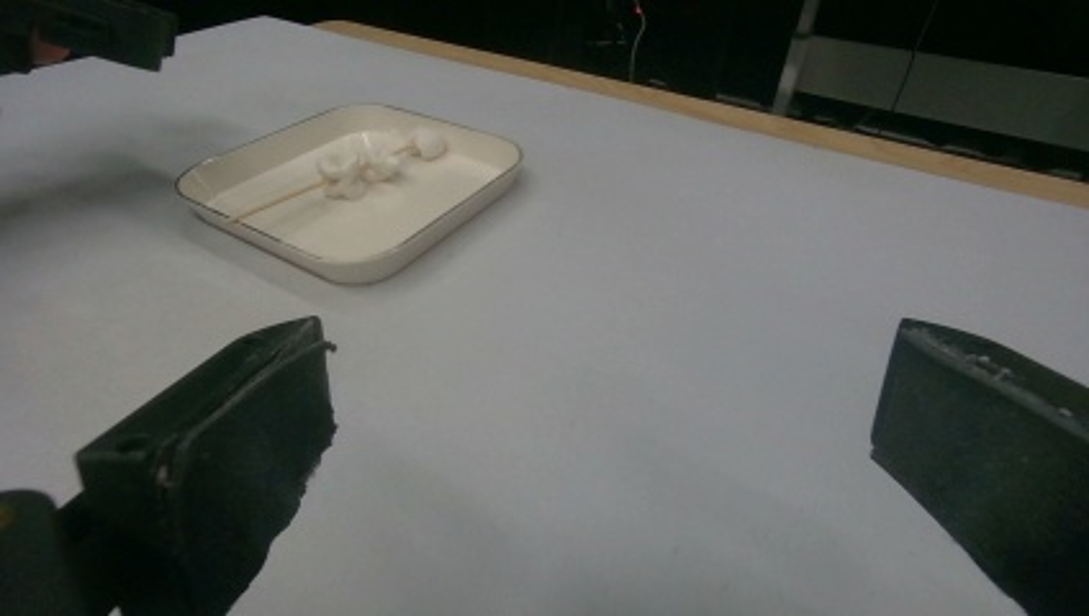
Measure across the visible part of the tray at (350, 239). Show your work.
True span ≈ 15.6 cm
Edges: (245, 239), (497, 137)
Span in the image = sqrt((497 - 245)^2 + (239 - 137)^2) = 272 px
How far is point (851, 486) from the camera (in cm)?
18.6
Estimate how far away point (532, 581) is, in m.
0.160
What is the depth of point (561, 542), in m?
0.169
